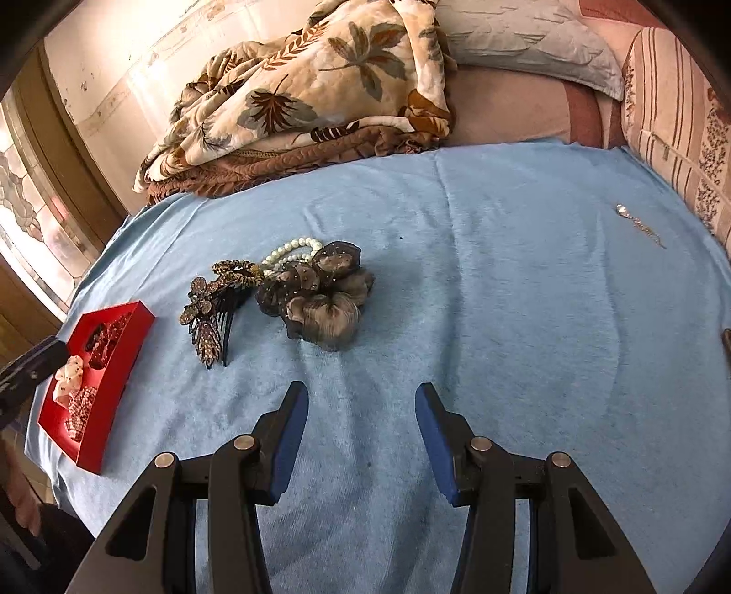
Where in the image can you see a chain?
[640,226]

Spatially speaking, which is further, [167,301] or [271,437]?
[167,301]

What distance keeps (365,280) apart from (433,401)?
0.138 metres

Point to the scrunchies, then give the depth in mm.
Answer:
(320, 293), 215 mm

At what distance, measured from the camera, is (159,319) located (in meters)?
0.306

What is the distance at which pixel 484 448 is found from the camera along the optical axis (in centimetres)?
7.4

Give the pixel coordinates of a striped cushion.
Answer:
(676, 119)

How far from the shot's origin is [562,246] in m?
0.215

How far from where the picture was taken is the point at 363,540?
12.3 cm

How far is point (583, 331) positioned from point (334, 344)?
19.5cm

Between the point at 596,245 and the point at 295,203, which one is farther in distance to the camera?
the point at 295,203

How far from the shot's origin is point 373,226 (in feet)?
0.981

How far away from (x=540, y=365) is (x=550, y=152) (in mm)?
401

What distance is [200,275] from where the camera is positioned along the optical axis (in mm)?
335

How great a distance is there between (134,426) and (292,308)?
0.228 meters

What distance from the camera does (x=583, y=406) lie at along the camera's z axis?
0.134 metres

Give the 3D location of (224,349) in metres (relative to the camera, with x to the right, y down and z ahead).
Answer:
(-0.126, 0.032, 0.236)

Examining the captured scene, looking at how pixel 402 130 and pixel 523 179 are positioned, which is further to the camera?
pixel 402 130

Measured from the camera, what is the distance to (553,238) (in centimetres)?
22.4

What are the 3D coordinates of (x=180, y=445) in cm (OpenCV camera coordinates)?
(-15.7, 11.3, 18.7)
